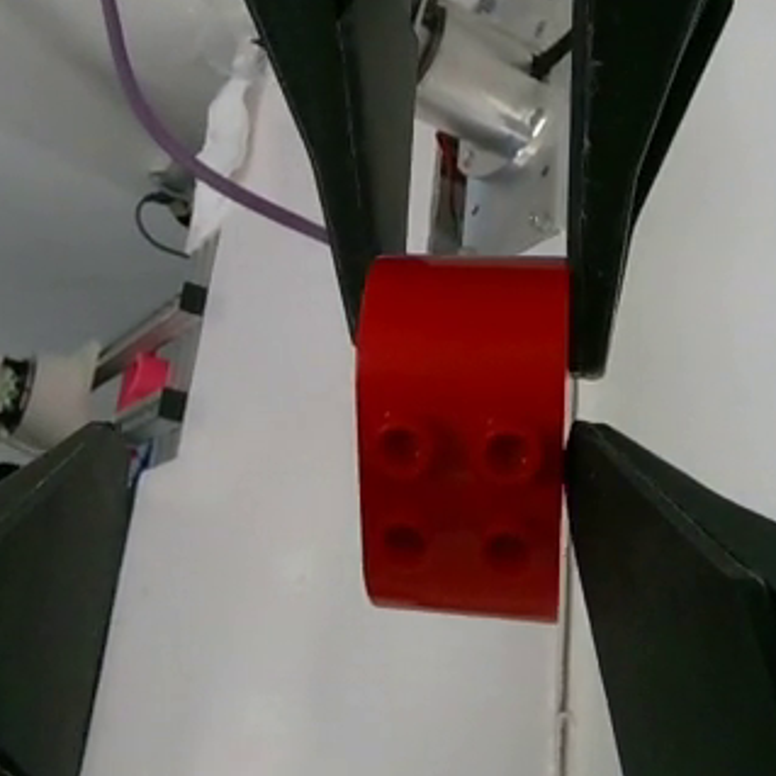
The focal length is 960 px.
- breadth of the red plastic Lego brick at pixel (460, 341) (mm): 31
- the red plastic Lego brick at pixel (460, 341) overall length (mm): 57
